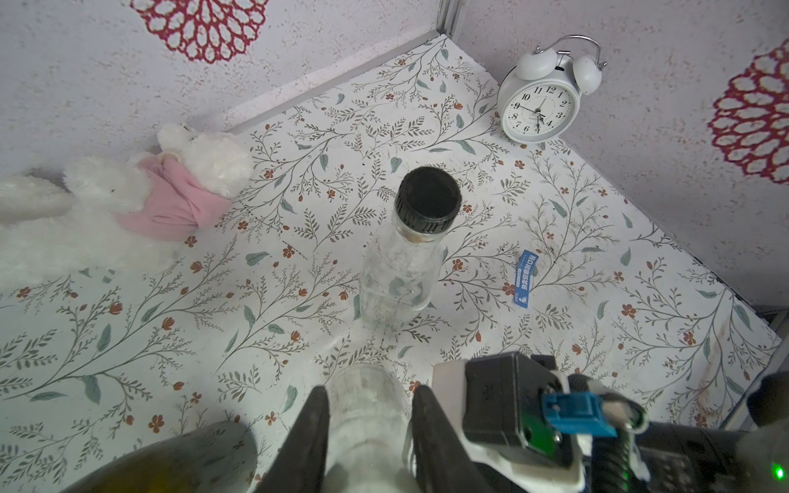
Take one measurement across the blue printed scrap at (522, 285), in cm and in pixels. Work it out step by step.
Actual span: about 7.4 cm
Edges: (518, 305), (530, 252)
Span in pixels = sqrt((530 - 518)^2 + (305 - 252)^2) = 54 px
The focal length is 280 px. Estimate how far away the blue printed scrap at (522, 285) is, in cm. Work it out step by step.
Depth = focal length * actual span / span in pixels = 280 * 7.4 / 54 = 38.4 cm
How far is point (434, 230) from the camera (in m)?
0.131
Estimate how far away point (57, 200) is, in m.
0.294
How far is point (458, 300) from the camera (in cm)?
36.3
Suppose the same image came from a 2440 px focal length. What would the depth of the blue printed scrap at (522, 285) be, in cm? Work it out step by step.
Depth = focal length * actual span / span in pixels = 2440 * 7.4 / 54 = 334.4 cm
